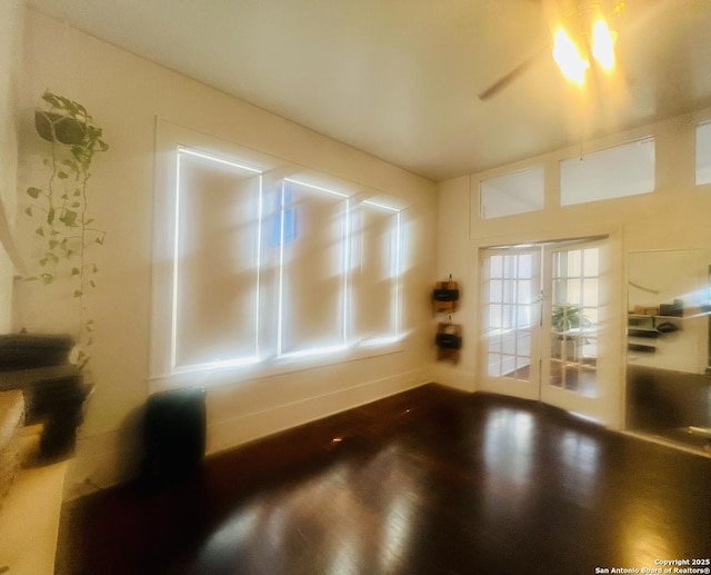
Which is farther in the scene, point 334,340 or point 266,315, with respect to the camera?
point 334,340

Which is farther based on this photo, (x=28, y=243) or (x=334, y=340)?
(x=334, y=340)

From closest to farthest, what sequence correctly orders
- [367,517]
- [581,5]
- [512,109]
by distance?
[581,5] → [367,517] → [512,109]

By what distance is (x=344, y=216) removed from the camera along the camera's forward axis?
3.43 m

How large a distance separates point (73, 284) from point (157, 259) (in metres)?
0.50

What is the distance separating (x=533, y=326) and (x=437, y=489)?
2711 mm

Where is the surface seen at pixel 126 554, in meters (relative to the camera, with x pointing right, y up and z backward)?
(-1.21, -1.41, -1.49)

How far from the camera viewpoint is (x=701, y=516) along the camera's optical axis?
5.85ft

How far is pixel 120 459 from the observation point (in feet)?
6.66

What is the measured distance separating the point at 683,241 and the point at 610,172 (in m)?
1.05

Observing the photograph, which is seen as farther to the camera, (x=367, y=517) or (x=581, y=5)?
(x=367, y=517)

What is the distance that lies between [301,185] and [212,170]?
87 cm

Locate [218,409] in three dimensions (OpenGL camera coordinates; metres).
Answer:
(-1.19, -1.06, -2.45)

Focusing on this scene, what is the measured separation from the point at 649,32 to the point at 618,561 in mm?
3161

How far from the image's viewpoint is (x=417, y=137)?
10.5ft

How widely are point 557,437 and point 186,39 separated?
181 inches

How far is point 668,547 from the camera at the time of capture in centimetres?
155

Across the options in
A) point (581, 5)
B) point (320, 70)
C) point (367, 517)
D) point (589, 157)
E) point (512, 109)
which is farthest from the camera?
point (589, 157)

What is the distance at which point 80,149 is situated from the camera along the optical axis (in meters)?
1.77

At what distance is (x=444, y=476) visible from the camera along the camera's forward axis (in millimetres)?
2146

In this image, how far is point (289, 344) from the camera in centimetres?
295

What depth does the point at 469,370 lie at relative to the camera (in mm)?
4160

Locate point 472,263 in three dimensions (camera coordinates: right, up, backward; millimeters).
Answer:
(1763, 368, -4230)
